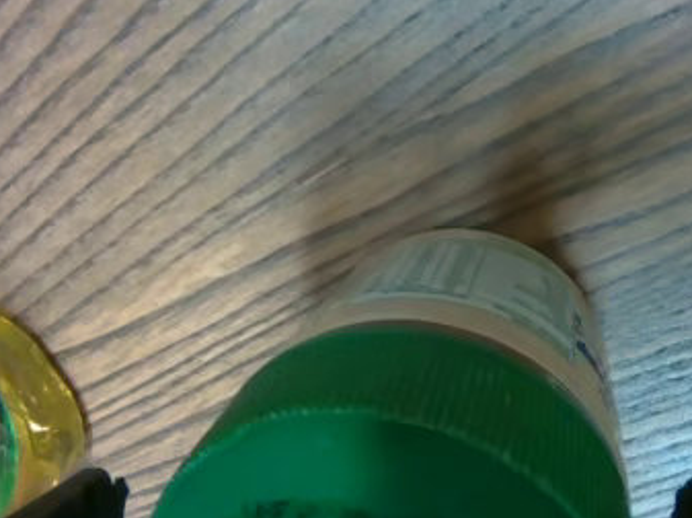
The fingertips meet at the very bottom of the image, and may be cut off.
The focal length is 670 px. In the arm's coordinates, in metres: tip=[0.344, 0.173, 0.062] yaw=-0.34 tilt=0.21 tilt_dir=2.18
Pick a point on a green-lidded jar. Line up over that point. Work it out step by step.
Green-lidded jar: at (391, 504)
Where the gripper would land: (413, 508)
Error right in the image: about 0.000 m
Error up in the image: about 0.012 m
Image right, in the arm's axes = (cos(yaw), sin(yaw)) = (cos(-0.34), sin(-0.34)) = (0.943, -0.333)
Image up, in the arm's axes = (-sin(yaw), cos(yaw)) = (0.333, 0.943)
Move = error right * image right + error up * image up = 0.000 * (0.943, -0.333) + 0.012 * (0.333, 0.943) = (0.004, 0.011) m
Target = tip + move = (0.344, 0.173) + (0.004, 0.011) = (0.348, 0.184) m
Length of the move = sqrt(0.004^2 + 0.011^2) = 0.012 m
Lined up before the move (within 0.02 m)? 0.012 < 0.02, so yes
